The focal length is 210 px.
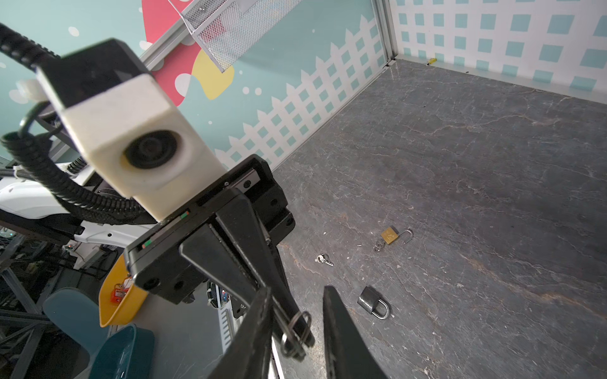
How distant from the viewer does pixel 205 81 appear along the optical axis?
0.579m

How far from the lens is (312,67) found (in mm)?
679

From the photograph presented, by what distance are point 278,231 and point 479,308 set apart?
1.097 ft

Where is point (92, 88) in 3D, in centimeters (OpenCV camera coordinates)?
(-6.4, -2.7, 6.6)

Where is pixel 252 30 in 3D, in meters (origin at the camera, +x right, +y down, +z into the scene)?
(-0.096, -0.298, 0.447)

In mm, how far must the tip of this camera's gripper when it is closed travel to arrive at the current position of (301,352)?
22

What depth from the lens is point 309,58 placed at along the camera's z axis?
0.660 meters

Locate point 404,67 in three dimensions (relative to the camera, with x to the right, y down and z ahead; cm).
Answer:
(32.8, -33.2, 65.8)

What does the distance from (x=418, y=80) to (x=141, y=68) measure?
0.699 m

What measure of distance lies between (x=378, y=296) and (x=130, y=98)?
1.392 ft

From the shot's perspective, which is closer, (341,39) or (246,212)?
(246,212)

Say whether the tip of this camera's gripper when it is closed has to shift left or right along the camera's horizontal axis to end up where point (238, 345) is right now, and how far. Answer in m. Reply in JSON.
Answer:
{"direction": "left", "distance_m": 0.017}

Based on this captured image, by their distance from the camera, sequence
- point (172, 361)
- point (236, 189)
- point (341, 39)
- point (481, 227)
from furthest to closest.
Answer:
point (341, 39)
point (172, 361)
point (481, 227)
point (236, 189)

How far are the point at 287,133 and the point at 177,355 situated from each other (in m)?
0.663

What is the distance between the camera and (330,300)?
0.267 ft

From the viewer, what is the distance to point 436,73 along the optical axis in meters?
0.578

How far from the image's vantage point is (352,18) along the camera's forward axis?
0.651 meters

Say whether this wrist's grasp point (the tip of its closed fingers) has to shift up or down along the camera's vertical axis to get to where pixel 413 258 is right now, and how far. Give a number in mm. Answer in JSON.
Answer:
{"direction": "down", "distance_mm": 79}

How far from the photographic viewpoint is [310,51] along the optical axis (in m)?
0.651

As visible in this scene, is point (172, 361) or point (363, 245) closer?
point (363, 245)

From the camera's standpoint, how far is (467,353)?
0.289m

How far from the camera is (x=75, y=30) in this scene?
0.438 meters

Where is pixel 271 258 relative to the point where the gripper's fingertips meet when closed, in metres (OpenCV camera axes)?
(-0.014, -0.011, 0.021)

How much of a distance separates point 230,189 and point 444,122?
534mm

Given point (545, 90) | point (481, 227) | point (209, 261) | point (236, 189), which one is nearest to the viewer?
point (209, 261)

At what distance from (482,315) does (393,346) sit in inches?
5.26

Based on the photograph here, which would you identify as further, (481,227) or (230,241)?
(481,227)
